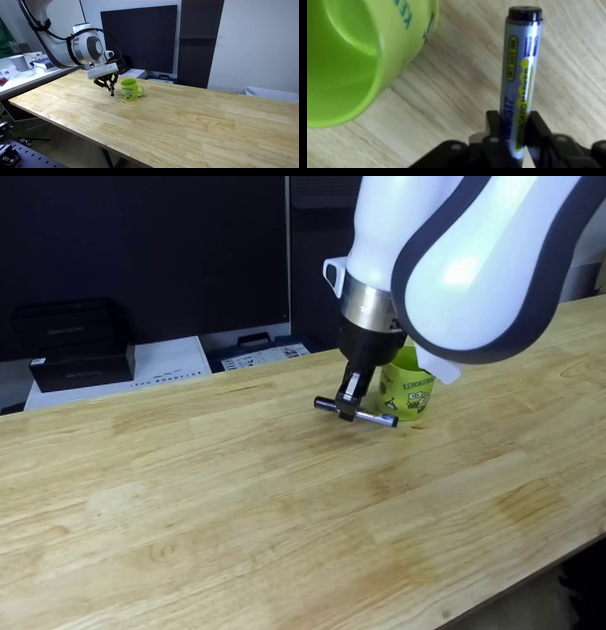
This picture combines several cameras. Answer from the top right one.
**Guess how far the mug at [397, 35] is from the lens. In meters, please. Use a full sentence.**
Along the camera's viewing axis, the mug at [397, 35] is 0.107 meters out.

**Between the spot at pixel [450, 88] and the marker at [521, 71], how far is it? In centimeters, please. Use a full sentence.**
The distance separating the marker at [521, 71] and the spot at pixel [450, 88] is roughly 8.0 centimeters.

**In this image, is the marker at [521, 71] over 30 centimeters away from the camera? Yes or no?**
No.

